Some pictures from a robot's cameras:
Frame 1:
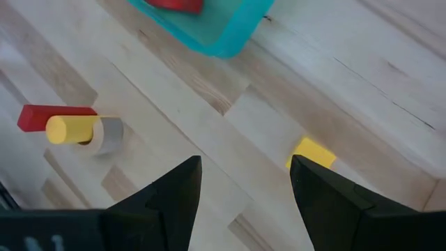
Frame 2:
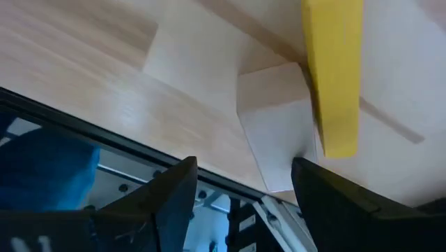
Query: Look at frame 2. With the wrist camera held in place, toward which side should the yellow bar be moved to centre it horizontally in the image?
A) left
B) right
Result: A) left
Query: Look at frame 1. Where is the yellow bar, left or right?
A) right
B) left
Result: B) left
